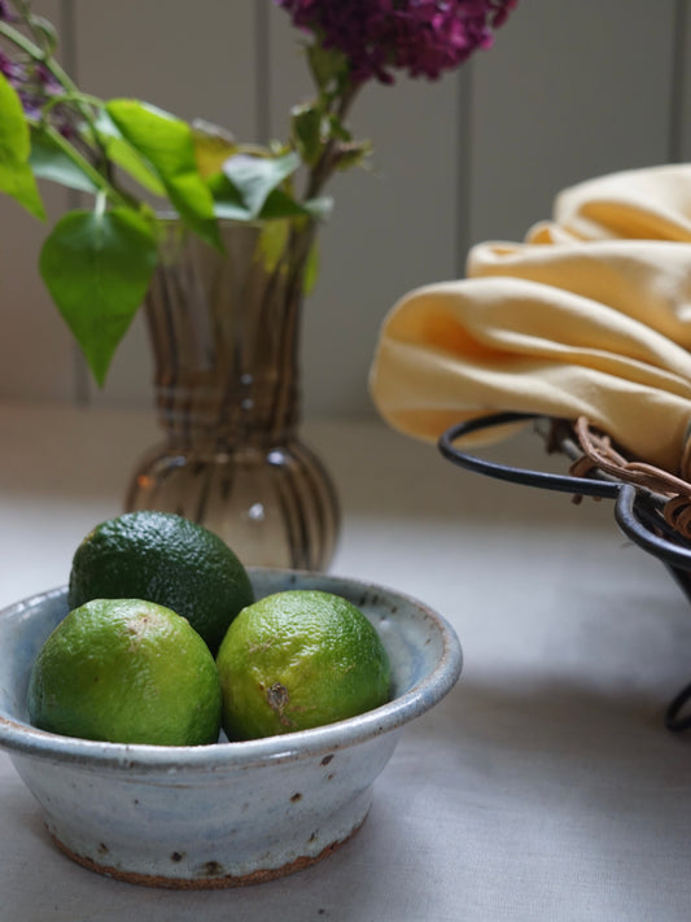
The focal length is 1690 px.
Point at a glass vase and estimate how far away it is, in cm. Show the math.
Location: (235, 396)
Edges: (222, 222), (256, 564)
Size in the image = sqrt((256 - 222)**2 + (564 - 222)**2) = 344 px
Physical size ~ 14.8 cm
Distance from the camera = focal length * physical size / size in the image = 1690 * 14.8 / 344 = 72.7 cm
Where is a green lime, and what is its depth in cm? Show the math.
Location: (126, 677)
Edges: (34, 664), (219, 690)
Size in the image = sqrt((219 - 34)**2 + (690 - 664)**2) = 187 px
Physical size ~ 5.7 cm
Distance from the camera = focal length * physical size / size in the image = 1690 * 5.7 / 187 = 51.5 cm
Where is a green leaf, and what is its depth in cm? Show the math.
Location: (99, 276)
Edges: (99, 384), (103, 212)
Size in the image = sqrt((103 - 99)**2 + (384 - 212)**2) = 172 px
Physical size ~ 6.8 cm
Distance from the camera = focal length * physical size / size in the image = 1690 * 6.8 / 172 = 66.8 cm
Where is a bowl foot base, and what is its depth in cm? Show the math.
Location: (205, 879)
Edges: (68, 856), (361, 827)
Size in the image = sqrt((361 - 68)**2 + (856 - 827)**2) = 294 px
Physical size ~ 9.2 cm
Distance from the camera = focal length * physical size / size in the image = 1690 * 9.2 / 294 = 52.9 cm
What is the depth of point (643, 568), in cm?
79.7
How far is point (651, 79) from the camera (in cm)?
107.9
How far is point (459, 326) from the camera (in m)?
0.673
